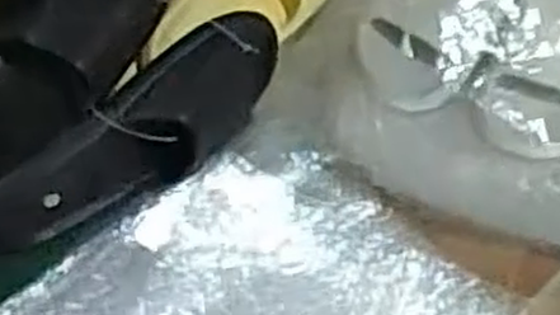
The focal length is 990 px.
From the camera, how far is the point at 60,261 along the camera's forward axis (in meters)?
0.756

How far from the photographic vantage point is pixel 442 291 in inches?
30.63

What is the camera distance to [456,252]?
80.1 cm

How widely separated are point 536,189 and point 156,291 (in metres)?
0.318

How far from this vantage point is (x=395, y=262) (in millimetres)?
787

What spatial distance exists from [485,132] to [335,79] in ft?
0.434

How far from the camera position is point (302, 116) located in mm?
836

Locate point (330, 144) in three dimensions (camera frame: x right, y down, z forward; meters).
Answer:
(0.042, -0.011, 0.822)

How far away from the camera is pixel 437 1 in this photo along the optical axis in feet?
2.737

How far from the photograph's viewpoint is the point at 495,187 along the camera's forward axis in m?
0.815

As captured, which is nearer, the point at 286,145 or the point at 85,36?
the point at 85,36

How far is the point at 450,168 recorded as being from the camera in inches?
32.21

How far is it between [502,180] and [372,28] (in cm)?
17.0

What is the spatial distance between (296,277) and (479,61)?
0.772 ft

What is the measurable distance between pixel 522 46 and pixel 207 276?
1.052ft

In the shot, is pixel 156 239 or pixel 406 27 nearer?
pixel 156 239

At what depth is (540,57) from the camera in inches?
32.41

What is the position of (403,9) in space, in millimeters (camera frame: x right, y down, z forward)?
(104, -125, 847)

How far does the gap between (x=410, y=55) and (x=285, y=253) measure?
0.202 m

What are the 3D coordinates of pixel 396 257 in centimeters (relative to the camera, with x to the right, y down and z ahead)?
(9.2, 7.9, 78.9)
